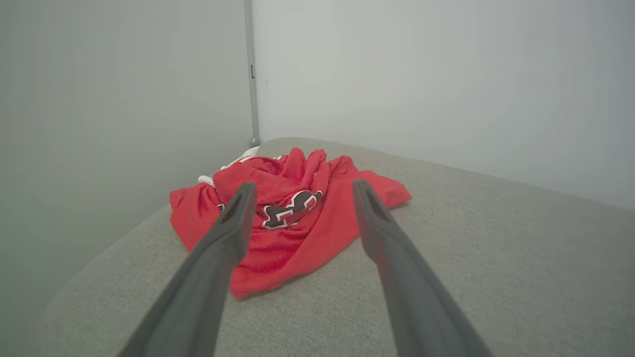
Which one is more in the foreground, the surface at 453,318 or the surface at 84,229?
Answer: The surface at 453,318 is nearer the lens.
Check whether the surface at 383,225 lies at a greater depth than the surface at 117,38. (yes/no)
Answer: no
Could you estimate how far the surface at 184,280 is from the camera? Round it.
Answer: Close to 0.06 metres.
